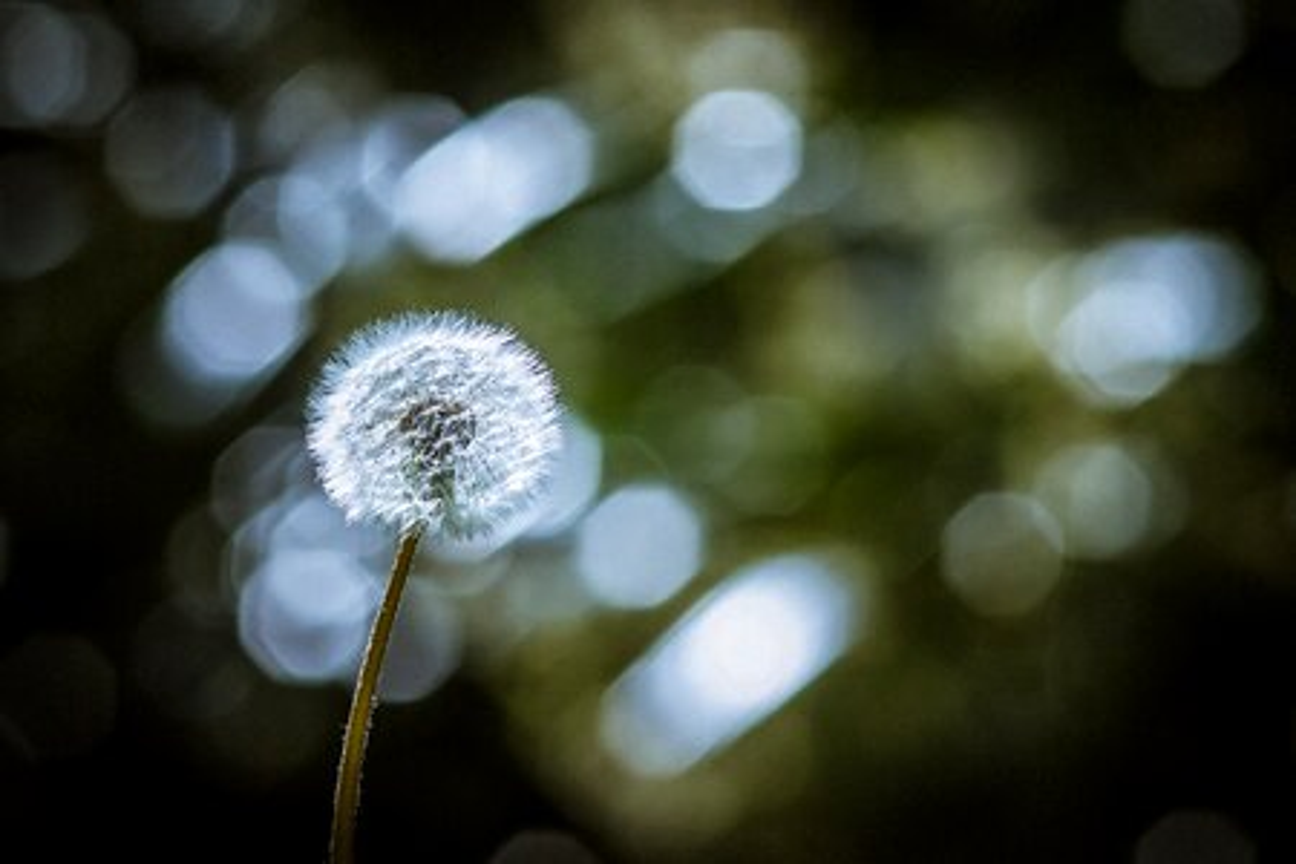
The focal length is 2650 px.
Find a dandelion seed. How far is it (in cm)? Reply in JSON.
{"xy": [433, 424], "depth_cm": 48.1}
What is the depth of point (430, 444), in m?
0.479
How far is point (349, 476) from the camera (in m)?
0.475
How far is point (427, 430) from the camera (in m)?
0.481
